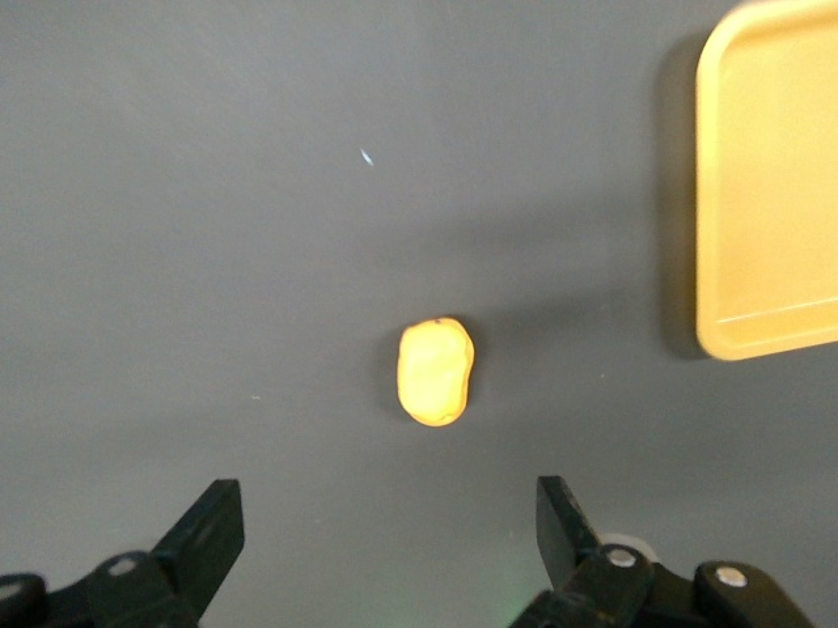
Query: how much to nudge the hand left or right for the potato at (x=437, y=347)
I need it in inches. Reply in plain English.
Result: Seen from the wrist camera, the potato at (x=437, y=347) is offset from the fingertips by 0.8in to the right.
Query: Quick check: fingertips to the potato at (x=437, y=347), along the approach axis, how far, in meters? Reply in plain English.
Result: The remaining forward travel before the fingers are even with the potato at (x=437, y=347) is 0.233m.
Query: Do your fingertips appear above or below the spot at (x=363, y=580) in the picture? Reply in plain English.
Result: The fingertips appear above the spot at (x=363, y=580) in the picture.
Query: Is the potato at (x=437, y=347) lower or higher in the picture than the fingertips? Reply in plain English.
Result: The potato at (x=437, y=347) is higher in the picture.
